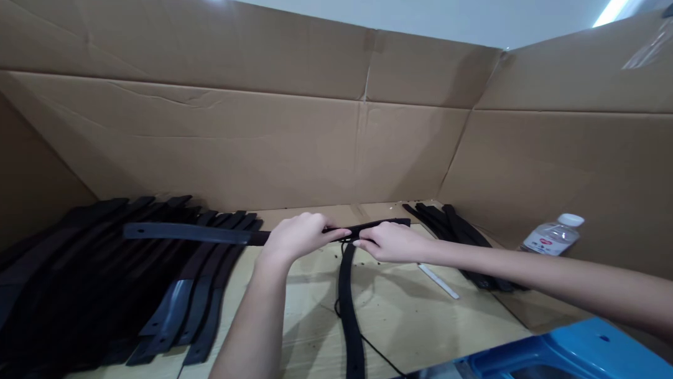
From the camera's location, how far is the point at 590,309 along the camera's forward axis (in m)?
0.15

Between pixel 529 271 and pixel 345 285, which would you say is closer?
pixel 529 271

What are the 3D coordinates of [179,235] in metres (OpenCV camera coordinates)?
(-0.209, 0.083, 0.283)

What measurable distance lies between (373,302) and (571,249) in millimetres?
454

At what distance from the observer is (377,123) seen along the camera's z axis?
588 mm

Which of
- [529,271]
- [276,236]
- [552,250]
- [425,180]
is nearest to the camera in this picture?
[529,271]

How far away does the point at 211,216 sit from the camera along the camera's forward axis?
57.4 centimetres

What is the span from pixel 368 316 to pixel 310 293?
0.395 feet

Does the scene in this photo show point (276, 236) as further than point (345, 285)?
No

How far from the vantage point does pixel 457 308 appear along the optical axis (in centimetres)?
32.8

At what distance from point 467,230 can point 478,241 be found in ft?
0.16

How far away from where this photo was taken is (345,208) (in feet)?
2.38

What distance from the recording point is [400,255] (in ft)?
0.76

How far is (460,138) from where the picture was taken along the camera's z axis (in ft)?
2.09

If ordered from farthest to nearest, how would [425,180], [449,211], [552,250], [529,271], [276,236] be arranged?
[425,180]
[449,211]
[552,250]
[276,236]
[529,271]

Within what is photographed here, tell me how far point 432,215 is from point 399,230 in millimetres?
435

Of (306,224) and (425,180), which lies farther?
(425,180)

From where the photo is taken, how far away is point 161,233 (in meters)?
0.28

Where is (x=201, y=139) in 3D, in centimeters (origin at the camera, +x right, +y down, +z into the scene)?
(-35.1, -17.3, 57.7)

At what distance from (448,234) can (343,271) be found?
333mm

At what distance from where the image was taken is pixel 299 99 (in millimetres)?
551

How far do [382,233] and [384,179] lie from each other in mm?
477

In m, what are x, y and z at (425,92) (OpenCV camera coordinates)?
(0.250, -0.354, 0.544)
